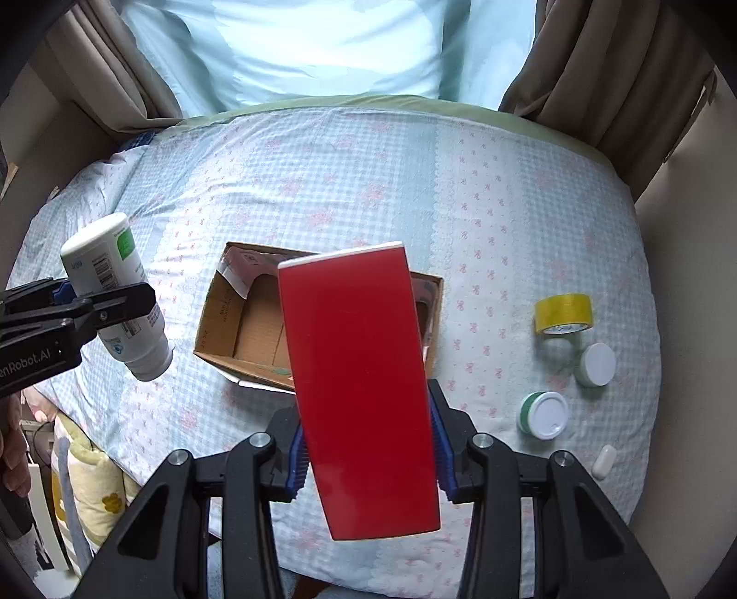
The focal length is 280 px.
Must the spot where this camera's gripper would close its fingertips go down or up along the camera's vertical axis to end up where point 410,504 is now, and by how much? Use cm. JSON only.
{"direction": "down", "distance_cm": 3.3}

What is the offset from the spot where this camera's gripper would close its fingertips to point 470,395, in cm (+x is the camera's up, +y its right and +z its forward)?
(-8.9, 14.9, 25.7)

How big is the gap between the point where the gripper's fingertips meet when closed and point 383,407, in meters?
0.044

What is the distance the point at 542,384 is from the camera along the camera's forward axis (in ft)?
1.229

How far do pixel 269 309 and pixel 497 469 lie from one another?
434 millimetres

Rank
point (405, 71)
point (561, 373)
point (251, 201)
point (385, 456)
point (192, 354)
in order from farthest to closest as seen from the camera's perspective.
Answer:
point (405, 71) → point (251, 201) → point (192, 354) → point (561, 373) → point (385, 456)

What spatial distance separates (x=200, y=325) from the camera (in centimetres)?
35.8

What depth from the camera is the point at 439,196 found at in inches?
18.19

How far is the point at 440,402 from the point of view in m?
0.098

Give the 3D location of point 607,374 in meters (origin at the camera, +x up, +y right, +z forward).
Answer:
(-0.102, 0.377, 0.320)

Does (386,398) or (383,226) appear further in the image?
(383,226)

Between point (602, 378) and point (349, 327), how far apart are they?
449 mm

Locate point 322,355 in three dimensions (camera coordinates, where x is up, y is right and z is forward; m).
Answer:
(-0.014, -0.014, 0.088)

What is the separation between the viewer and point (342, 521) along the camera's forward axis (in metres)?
0.084

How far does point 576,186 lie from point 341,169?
501 mm

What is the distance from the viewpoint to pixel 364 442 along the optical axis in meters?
0.085

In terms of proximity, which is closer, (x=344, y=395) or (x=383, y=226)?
(x=344, y=395)

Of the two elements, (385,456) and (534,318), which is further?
(534,318)

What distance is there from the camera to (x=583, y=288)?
39.6cm

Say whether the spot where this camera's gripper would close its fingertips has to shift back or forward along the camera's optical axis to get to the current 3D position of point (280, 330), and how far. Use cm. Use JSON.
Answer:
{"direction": "forward", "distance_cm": 30.8}

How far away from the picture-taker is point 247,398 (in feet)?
1.366

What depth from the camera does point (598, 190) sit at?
1.438 feet

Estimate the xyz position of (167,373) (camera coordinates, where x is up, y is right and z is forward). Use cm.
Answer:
(-12.4, -38.8, 44.0)

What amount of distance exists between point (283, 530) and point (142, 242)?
2.357ft

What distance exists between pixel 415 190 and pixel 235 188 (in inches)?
14.76

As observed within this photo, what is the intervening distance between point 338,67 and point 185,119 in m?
0.577

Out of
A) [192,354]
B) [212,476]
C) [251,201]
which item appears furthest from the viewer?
[251,201]
